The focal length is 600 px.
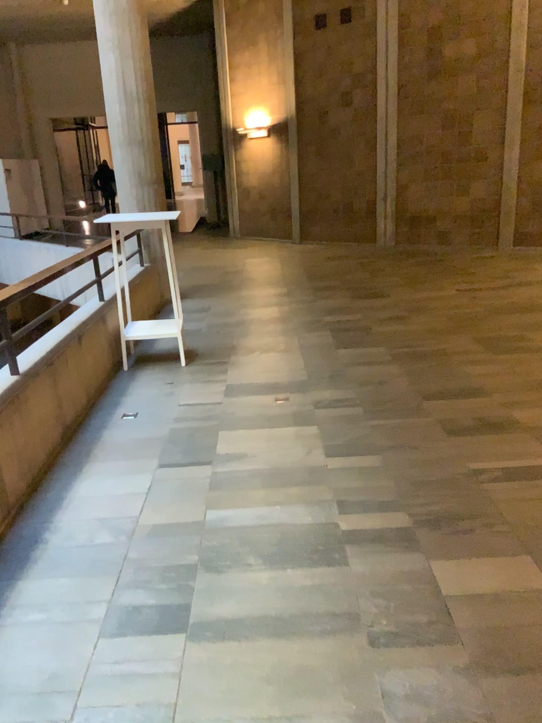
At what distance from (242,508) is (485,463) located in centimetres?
126

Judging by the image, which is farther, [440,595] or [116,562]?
[116,562]

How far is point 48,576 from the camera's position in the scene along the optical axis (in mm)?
2375

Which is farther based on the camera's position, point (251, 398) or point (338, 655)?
point (251, 398)

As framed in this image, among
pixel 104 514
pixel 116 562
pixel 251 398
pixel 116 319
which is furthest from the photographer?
pixel 116 319

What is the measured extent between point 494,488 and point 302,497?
2.95 feet

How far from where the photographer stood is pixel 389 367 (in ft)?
14.8

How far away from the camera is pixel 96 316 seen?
171 inches

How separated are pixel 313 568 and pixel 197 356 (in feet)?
9.38

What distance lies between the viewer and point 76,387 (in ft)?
12.7

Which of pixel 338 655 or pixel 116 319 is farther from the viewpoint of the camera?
pixel 116 319

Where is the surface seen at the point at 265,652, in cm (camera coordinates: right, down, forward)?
(-1, 97, 195)

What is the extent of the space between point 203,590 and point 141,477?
3.24 feet

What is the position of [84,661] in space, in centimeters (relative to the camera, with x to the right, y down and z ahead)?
(-60, 100, 196)

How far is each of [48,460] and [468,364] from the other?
2.99m

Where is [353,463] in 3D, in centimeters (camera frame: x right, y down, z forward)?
(43, 57, 315)

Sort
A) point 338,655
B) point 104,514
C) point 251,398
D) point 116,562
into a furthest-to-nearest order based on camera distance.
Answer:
point 251,398, point 104,514, point 116,562, point 338,655

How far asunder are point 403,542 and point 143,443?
1666 millimetres

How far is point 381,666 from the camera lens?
1875 mm

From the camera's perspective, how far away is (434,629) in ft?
6.59

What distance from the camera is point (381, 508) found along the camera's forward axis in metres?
2.73

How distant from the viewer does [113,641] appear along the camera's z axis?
6.68 feet

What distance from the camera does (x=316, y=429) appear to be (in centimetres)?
357
